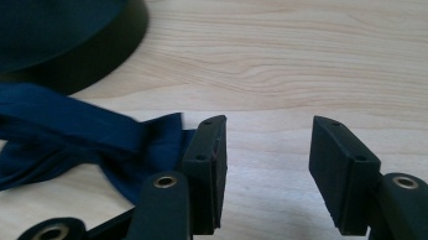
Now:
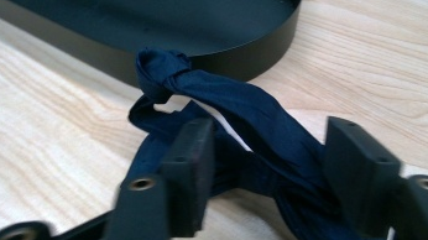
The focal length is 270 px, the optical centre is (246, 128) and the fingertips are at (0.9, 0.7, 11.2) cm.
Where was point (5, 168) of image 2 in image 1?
out of view
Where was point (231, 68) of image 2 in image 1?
[75, 70]
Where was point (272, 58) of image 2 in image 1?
[121, 55]
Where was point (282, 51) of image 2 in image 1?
[132, 47]
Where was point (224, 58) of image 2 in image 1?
[61, 62]
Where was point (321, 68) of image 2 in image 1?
[166, 53]
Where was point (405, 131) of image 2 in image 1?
[230, 86]
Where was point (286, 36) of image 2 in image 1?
[130, 33]
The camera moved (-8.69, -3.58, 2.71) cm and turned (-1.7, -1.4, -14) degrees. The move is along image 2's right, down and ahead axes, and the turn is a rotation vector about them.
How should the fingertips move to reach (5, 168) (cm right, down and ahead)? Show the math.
Match in image 1: out of view, so can't triangulate
Estimated depth ~ 13.0 cm
Right of the camera ~ -11.8 cm
Down from the camera ~ 2.0 cm
Offset = (right, down, depth) - fingertips = (-11.8, 2.0, 13.0) - (0.9, 0.7, 11.2) = (-12.7, 1.3, 1.8) cm
Between the fingers? no
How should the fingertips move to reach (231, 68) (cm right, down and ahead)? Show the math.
Match in image 1: (75, 70)
Lens distortion: small
Corrected for the turn = (75, 70) rotated by (1.7, 1.4, 14) degrees = (102, 24)
Shift in x = 102 - 231 = -129 px
Pixels from centre = 102 - 246 = -144 px
Depth = (focal length * move right - pixels from centre * move ahead) / shift = (270 * (-8.69) - (-144) * 2.71) / (-129) = (-2346.3 - (-390.24)) / (-129) = -1956.06 / (-129) = 15.2 cm
Right of the camera = (x - centre x) * depth / focal length = (231 - 246) * 15.2 / 270 = -0.8 cm
Down from the camera = (y - centre y) * depth / focal length = (68 - 128) * 15.2 / 270 = -3.4 cm
Offset = (right, down, depth) - fingertips = (-0.8, -3.4, 15.2) - (0.9, 0.7, 11.2) = (-1.7, -4.1, 4.0) cm
Between the fingers? no
